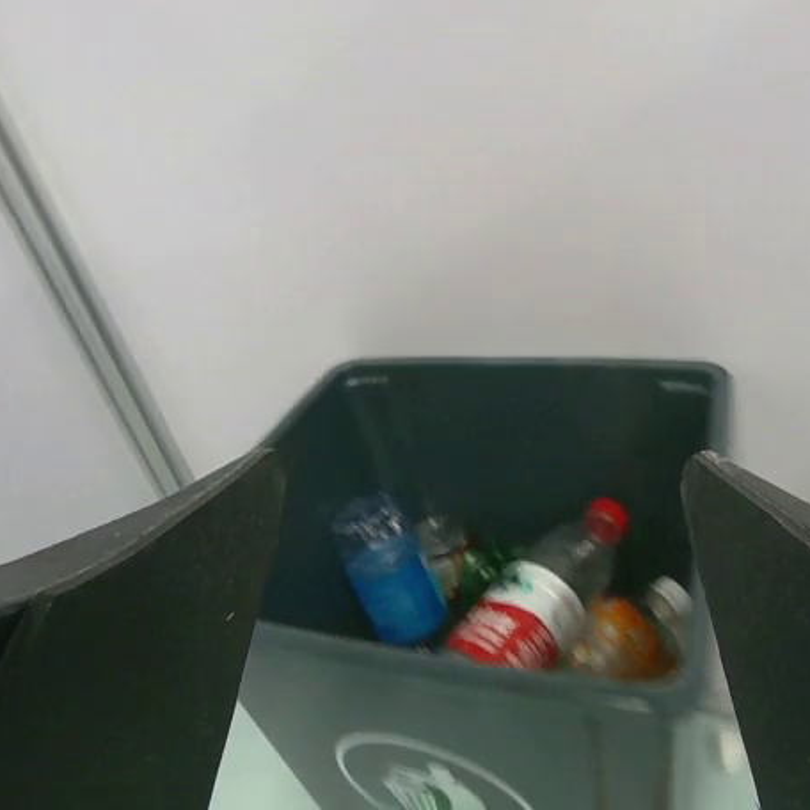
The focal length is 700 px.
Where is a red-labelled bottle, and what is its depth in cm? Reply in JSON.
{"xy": [526, 622], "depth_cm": 43.3}
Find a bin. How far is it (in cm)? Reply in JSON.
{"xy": [503, 444], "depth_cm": 56.1}
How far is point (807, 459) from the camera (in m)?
0.49
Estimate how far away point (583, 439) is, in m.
0.53
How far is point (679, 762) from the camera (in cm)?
32.8
